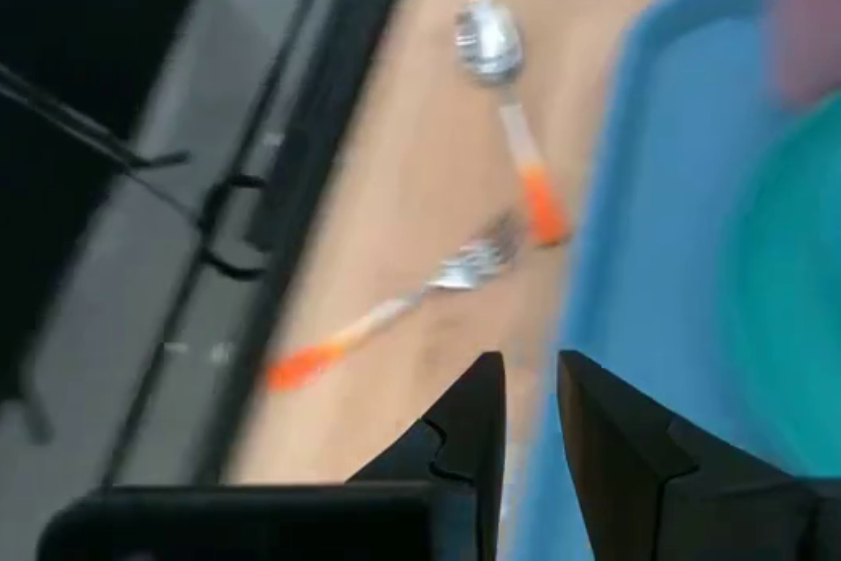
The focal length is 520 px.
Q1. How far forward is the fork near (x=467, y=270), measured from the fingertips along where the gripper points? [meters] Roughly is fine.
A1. 0.22 meters more.

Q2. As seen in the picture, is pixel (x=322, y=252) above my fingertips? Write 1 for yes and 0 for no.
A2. 1.

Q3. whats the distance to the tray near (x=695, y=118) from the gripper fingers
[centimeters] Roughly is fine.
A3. Something like 27 centimeters.

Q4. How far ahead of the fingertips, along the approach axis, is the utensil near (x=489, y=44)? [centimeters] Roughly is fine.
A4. Around 31 centimeters to go.

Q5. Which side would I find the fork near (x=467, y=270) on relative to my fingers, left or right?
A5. Left, I think.

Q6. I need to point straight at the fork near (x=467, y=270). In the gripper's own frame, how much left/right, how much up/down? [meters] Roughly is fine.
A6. The gripper should go 0.02 meters left and 0.05 meters down.

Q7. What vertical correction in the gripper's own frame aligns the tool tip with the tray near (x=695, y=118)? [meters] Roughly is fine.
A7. The up/down move of the end effector in its own frame that lines it up with the tray near (x=695, y=118) is 0.04 meters up.

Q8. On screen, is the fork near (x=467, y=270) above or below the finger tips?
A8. In the shot, the fork near (x=467, y=270) is above the finger tips.

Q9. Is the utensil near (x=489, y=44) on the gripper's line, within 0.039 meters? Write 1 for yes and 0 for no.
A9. 0

